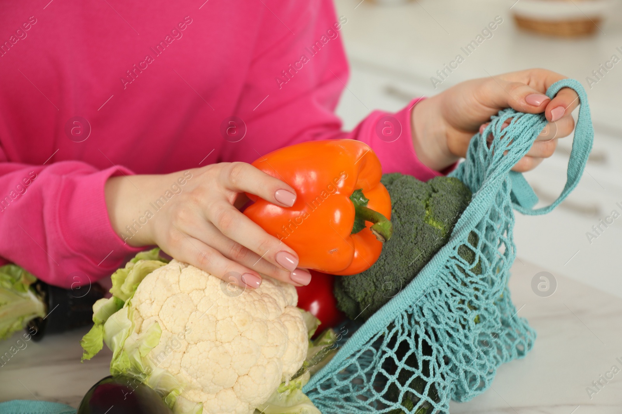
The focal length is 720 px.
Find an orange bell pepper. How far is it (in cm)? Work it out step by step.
Location: (328, 204)
Edge pixels: (287, 147), (371, 265)
Size in pixels = √((371 − 287)² + (265 − 147)²) = 145 px
Physical size ≈ 8.9 cm
Depth = focal length × physical size ÷ size in pixels = 720 × 8.9 ÷ 145 = 44.2 cm
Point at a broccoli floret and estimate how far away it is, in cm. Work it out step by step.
Location: (407, 241)
Edge pixels: (350, 317), (453, 177)
Size in pixels = √((453 − 350)² + (317 − 177)²) = 174 px
Physical size ≈ 11.6 cm
Depth = focal length × physical size ÷ size in pixels = 720 × 11.6 ÷ 174 = 48.0 cm
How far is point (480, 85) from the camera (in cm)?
51.7
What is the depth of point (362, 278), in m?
0.48
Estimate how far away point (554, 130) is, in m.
0.49
